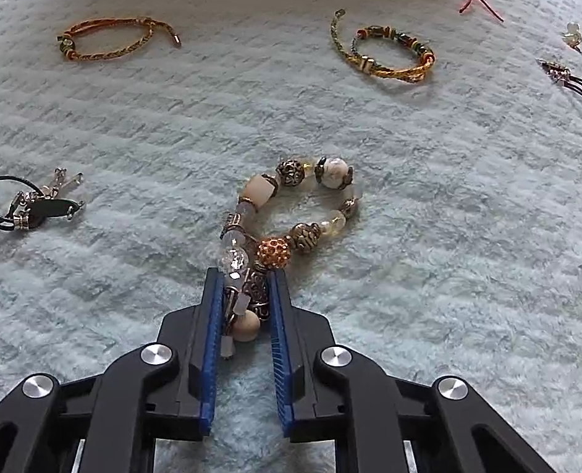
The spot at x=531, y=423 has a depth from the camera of 4in.
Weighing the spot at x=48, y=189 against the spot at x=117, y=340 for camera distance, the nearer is the spot at x=117, y=340.
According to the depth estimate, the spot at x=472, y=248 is 5in from the camera.
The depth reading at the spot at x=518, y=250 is 6in.
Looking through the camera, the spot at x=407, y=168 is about 6in away.
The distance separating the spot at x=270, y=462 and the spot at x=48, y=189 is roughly 5in.
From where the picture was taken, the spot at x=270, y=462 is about 4in away.
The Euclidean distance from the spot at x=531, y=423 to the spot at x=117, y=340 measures 6in.
